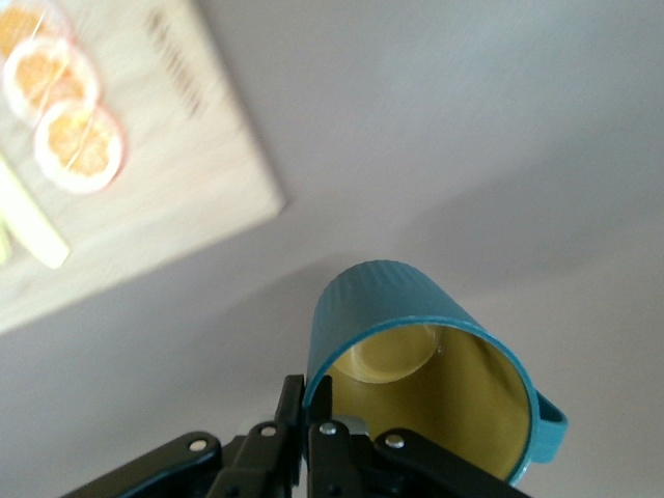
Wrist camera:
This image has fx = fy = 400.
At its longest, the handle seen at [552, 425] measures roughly 2.3 cm.
